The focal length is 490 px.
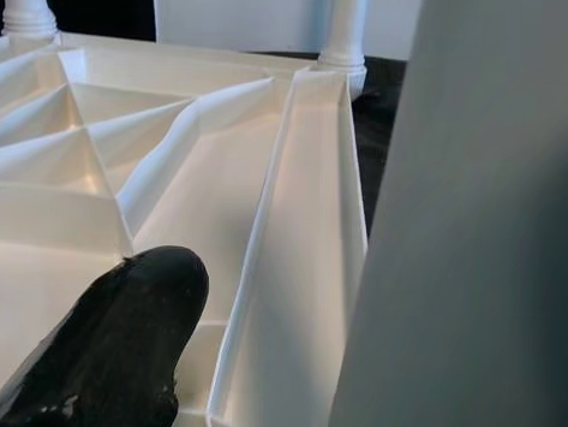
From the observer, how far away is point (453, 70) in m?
0.048

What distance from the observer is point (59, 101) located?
0.358 m

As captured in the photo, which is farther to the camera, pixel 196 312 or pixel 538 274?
pixel 196 312

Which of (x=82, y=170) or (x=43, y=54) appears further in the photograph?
(x=43, y=54)

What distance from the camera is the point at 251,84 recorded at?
413 millimetres

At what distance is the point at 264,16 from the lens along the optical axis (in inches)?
25.94

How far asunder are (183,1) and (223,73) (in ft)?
0.857

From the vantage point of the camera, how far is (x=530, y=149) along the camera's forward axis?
1.90 inches

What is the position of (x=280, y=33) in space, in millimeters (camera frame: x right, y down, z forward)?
(-5, -248, 665)

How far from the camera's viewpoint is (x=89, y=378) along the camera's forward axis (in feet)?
0.203

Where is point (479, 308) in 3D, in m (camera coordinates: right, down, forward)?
(0.022, 0.010, 0.053)

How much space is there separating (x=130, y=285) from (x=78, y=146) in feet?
0.830

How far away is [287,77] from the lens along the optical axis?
456 mm

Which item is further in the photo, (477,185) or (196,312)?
(196,312)

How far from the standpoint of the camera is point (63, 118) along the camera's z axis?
1.178 feet

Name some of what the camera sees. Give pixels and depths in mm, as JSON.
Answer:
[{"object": "leg", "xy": [521, 232], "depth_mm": 50}]

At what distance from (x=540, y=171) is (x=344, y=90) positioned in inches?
16.44
